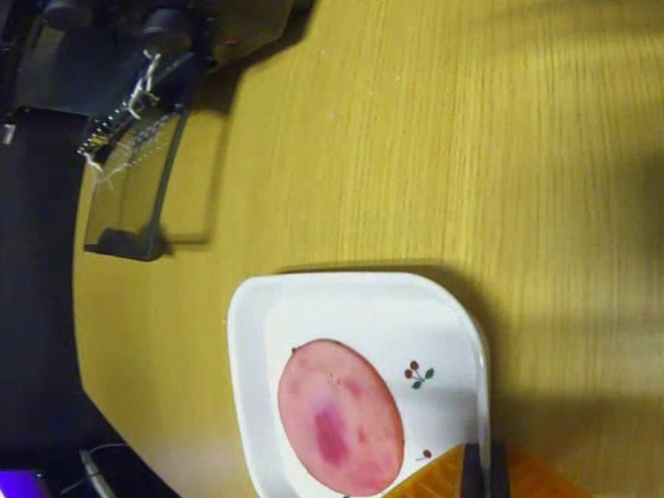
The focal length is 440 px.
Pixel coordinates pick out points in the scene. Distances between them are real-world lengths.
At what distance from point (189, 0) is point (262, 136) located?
0.11 metres

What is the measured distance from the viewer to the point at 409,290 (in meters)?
0.16

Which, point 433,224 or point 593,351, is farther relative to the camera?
point 433,224

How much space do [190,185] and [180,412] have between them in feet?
0.70

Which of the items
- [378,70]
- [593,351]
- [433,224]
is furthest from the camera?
[378,70]

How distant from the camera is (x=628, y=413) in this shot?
0.11m

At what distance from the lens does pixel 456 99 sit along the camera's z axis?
160 mm

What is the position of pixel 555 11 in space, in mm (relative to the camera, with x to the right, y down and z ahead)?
(74, -107, 131)

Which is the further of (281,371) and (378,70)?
(281,371)

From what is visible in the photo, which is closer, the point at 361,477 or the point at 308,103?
the point at 361,477

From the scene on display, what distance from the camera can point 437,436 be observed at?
0.15 meters

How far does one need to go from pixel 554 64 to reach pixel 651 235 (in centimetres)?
7.9

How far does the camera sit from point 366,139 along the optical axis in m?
0.19

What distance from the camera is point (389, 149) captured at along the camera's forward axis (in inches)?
7.21

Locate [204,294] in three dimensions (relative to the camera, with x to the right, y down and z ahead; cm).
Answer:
(-9.0, 3.4, 29.7)

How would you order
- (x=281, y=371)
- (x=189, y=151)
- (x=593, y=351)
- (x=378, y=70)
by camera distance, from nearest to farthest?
(x=593, y=351) → (x=378, y=70) → (x=281, y=371) → (x=189, y=151)

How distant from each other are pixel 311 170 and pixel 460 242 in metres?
0.10

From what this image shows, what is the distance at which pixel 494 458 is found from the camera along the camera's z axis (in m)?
0.12

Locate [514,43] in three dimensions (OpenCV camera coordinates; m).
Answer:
(0.062, -0.092, 0.143)

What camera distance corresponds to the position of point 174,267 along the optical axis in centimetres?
33.6

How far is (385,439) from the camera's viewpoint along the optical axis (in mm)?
169

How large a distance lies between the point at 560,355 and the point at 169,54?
0.986 feet

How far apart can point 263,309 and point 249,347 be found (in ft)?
0.08
